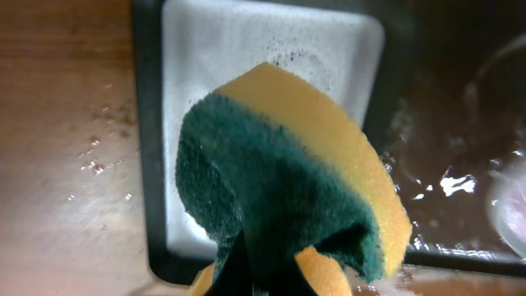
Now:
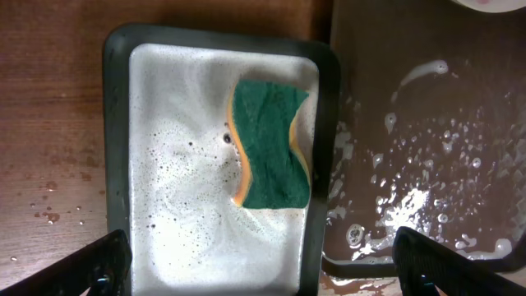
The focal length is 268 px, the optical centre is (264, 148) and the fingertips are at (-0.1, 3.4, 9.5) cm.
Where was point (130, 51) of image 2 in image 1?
[162, 3]
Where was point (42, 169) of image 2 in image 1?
[85, 123]
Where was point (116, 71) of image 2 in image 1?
[147, 27]
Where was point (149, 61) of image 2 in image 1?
[183, 14]
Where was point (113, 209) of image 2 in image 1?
[148, 167]
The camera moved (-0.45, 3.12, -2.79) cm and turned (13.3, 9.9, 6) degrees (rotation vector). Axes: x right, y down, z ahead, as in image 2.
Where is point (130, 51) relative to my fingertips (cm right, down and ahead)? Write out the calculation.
In image 1: (162, 3)
Lens distortion: small
Corrected for the turn = (162, 3) rotated by (-13.3, -9.9, -6) degrees = (105, 80)
Disparity in y = 80 − 51 = 29 px
Pixels from centre = 80 − 148 = -68 px
Depth = (focal length × move down − pixels from centre × move ahead) / disparity = (268 × 3.12 − (-68) × (-2.79)) / 29 = (836.16 − 189.72) / 29 = 646.44 / 29 = 22.3 cm
Right of the camera ≈ -11.3 cm
Down from the camera ≈ -8.2 cm
Offset = (right, down, depth) − fingertips = (-11.3, -8.2, 22.3) − (-0.1, 3.4, 9.5) = (-11.2, -11.6, 12.8) cm
Would closing now pinch that exact spot? no
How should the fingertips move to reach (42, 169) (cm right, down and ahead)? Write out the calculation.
In image 1: (85, 123)
Lens distortion: small
Corrected for the turn = (85, 123) rotated by (-13.3, -9.9, -6) degrees = (6, 211)
Disparity in y = 211 − 169 = 42 px
Pixels from centre = 211 − 148 = 63 px
Depth = (focal length × move down − pixels from centre × move ahead) / disparity = (268 × 3.12 − 63 × (-2.79)) / 42 = (836.16 − (-175.77)) / 42 = 1011.93 / 42 = 24.1 cm
Right of the camera ≈ -20.3 cm
Down from the camera ≈ 1.9 cm
Offset = (right, down, depth) − fingertips = (-20.3, 1.9, 24.1) − (-0.1, 3.4, 9.5) = (-20.2, -1.5, 14.6) cm
Would closing now pinch that exact spot? no
